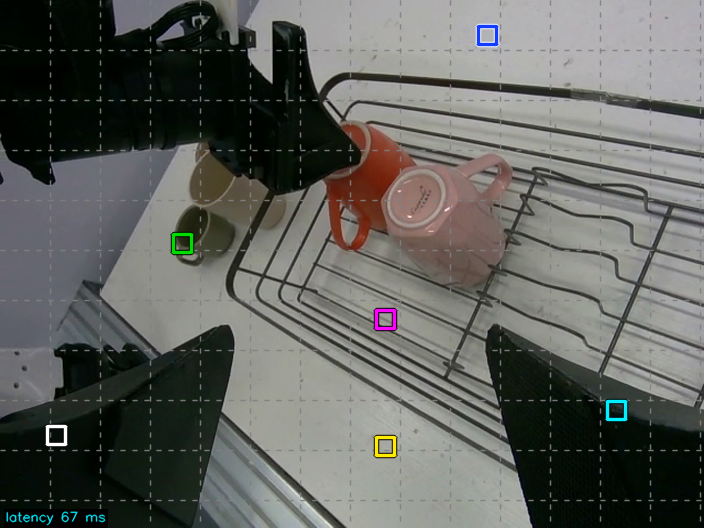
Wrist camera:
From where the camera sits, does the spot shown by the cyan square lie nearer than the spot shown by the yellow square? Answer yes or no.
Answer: yes
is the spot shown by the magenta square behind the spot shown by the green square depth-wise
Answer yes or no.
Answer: no
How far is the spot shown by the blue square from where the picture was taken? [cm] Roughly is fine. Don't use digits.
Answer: forty-nine centimetres
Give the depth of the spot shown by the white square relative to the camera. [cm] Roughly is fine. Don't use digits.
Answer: six centimetres
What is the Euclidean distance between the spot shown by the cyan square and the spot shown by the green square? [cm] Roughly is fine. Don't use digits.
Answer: fifty-eight centimetres
